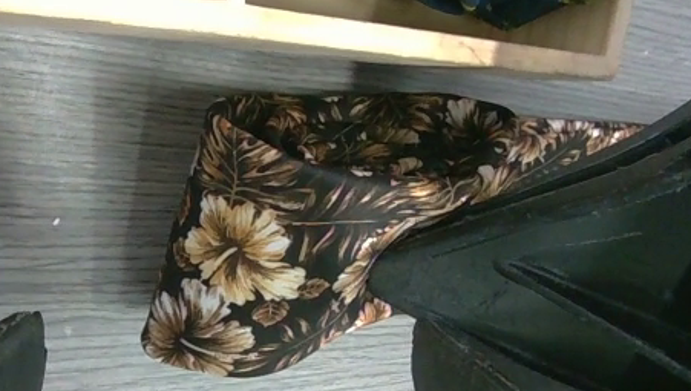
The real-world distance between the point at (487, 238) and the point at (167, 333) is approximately 78 mm.
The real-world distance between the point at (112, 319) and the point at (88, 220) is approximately 29 mm.
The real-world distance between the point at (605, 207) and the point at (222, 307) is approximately 83 mm.
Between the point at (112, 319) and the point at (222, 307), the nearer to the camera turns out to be the point at (222, 307).
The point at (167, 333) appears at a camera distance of 153 mm.
